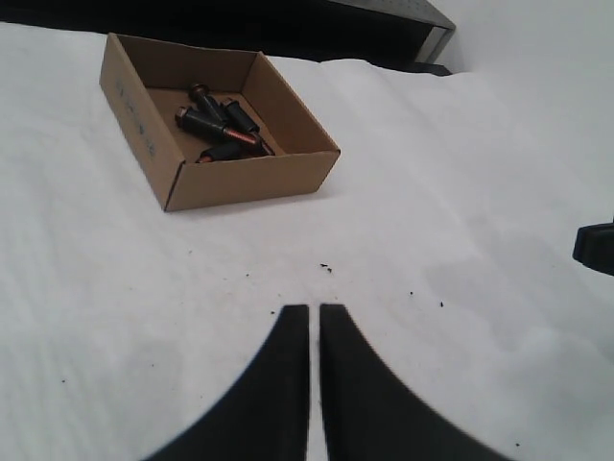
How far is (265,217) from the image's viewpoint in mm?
384

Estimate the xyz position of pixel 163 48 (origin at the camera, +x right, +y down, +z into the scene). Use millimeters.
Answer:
(-124, -139, 411)

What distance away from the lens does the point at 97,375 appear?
0.812 feet

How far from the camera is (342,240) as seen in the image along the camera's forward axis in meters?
0.406

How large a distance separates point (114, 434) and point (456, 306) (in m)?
0.285

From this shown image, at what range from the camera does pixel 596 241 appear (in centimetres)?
31.9

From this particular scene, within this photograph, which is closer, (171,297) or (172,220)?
(171,297)

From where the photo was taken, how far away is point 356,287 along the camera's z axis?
37.4 cm

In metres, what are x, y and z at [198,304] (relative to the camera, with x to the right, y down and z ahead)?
(-0.070, 0.060, 0.302)

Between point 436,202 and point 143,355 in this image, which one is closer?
point 143,355

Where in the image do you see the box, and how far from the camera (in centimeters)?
(183, 178), 32.1 centimeters

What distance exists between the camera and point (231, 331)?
0.980 ft

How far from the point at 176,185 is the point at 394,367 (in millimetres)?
198

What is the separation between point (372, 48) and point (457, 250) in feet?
1.450

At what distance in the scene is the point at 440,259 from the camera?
44.8cm

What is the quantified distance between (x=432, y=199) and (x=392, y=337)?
0.688 ft

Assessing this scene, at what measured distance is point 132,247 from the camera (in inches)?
12.19
